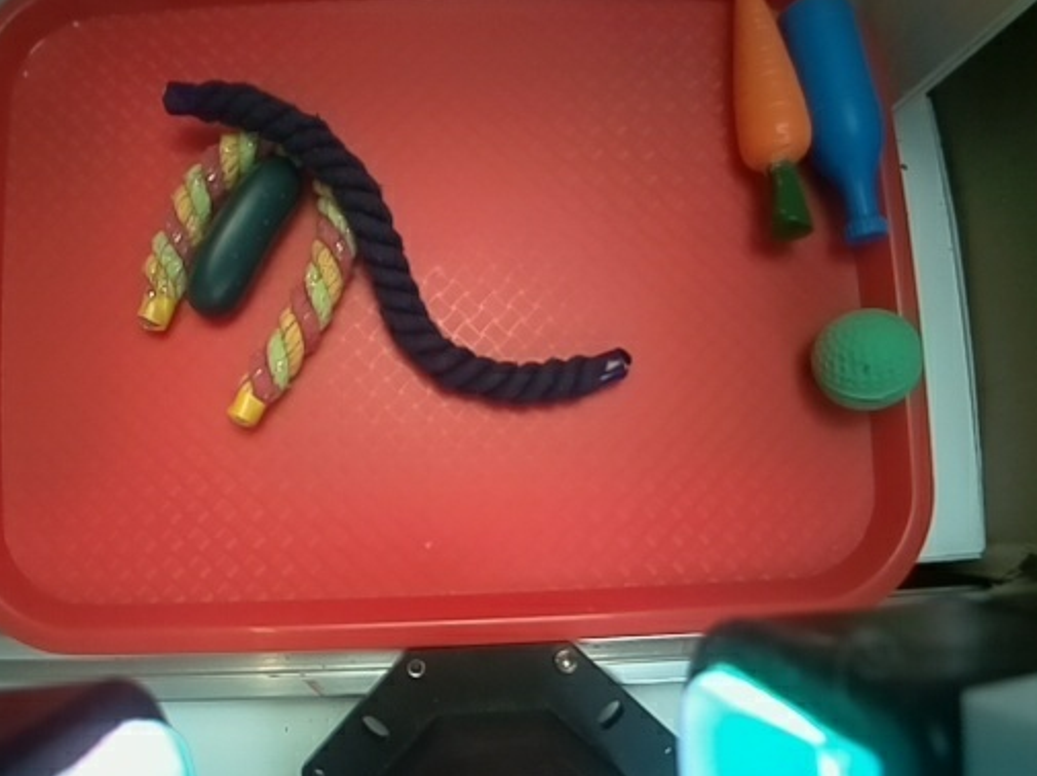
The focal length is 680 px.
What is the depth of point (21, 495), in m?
0.275
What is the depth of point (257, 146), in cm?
27.6
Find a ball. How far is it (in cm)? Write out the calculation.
Position in the image: (869, 360)
Edges: (812, 359), (923, 359)
Apparent size = 923 - 812 = 111 px
True size: about 4.1 cm
Distance = focal length * true size / apparent size = 680 * 4.1 / 111 = 25.1 cm
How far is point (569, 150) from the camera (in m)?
0.289
